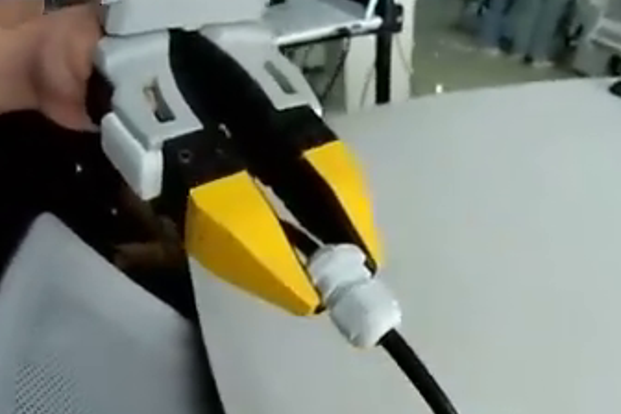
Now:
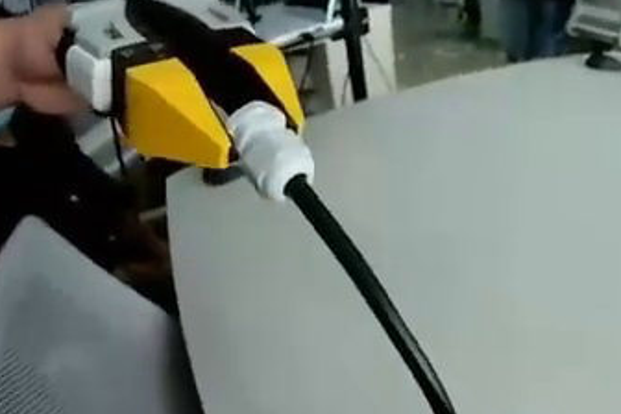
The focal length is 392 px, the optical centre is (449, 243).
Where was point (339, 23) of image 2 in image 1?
[377, 21]
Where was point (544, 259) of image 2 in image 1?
[563, 299]
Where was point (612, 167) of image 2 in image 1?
out of view
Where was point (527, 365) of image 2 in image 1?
[543, 403]
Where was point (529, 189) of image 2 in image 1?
[552, 223]
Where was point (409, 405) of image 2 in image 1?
out of view
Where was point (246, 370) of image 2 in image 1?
[273, 386]
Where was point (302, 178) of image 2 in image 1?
moved
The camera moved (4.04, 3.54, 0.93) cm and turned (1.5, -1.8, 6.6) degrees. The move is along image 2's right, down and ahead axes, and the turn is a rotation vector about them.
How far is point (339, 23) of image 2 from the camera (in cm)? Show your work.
Match in image 1: (377, 21)
Lens distortion: too large to triangulate
Estimated depth ≈ 54.7 cm
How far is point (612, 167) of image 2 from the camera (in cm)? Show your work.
Match in image 1: out of view, so can't triangulate
Estimated depth ≈ 47.6 cm
